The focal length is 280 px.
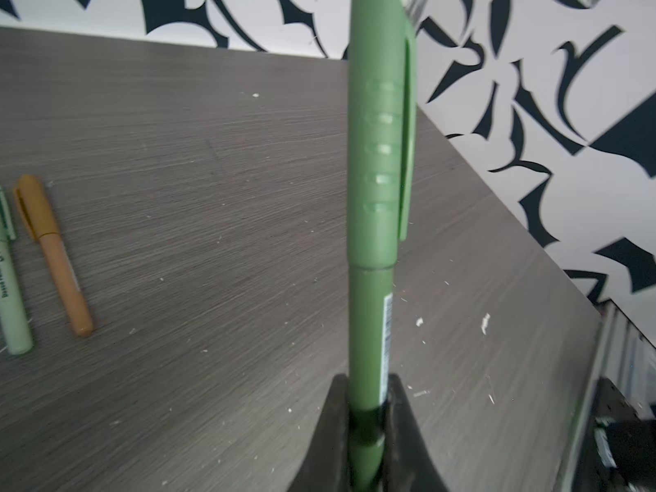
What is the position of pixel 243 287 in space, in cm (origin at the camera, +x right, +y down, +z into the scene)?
(-7.8, 3.6, 27.9)

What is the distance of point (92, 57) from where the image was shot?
0.359 m

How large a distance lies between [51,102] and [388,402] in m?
0.415

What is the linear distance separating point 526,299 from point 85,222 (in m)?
0.559

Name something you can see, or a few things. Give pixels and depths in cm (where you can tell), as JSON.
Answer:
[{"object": "ochre-brown cap", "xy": [32, 200]}, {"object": "dark green cap", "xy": [381, 149], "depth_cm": 5.4}]

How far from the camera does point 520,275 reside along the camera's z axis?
43.7 cm

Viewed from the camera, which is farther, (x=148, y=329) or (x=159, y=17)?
(x=159, y=17)

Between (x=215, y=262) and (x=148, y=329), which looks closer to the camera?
(x=148, y=329)

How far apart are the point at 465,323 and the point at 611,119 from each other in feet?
1.444

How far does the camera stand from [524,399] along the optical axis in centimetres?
31.6

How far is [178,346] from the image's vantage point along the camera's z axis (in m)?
0.239

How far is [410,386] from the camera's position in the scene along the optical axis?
0.282m

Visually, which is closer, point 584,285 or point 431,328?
point 431,328

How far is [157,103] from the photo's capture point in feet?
1.172

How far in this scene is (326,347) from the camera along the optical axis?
0.902 ft

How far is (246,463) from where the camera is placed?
8.49 inches

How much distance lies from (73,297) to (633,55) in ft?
2.493

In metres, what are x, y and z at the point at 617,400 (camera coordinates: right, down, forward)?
(0.416, 0.209, 0.350)
